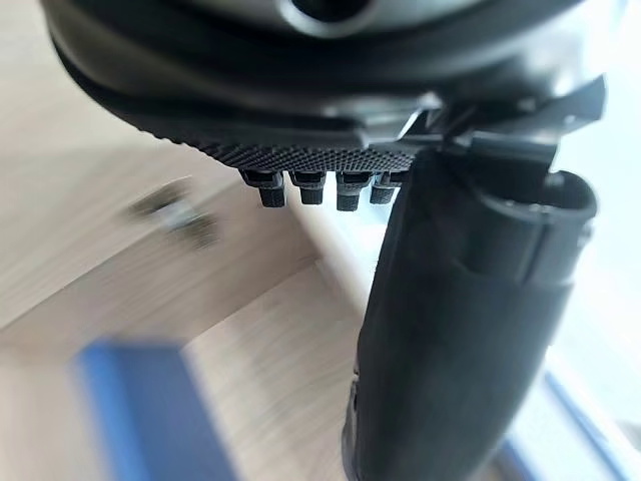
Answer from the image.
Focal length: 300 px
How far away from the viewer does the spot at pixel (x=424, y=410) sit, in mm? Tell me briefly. Measured from the camera, the spot at pixel (x=424, y=410) is 58 mm away.
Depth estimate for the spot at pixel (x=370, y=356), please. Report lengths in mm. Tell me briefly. Measured from the camera, the spot at pixel (x=370, y=356) is 64 mm away.
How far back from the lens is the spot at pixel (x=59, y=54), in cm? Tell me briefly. The range from the camera to the spot at pixel (x=59, y=54) is 5 cm.
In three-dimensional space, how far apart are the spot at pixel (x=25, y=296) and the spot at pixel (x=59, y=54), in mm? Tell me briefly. The spot at pixel (x=25, y=296) and the spot at pixel (x=59, y=54) are 303 mm apart.
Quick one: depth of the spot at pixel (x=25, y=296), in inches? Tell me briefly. In this image, the depth of the spot at pixel (x=25, y=296) is roughly 10 in.
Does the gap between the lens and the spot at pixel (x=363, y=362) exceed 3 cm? Yes
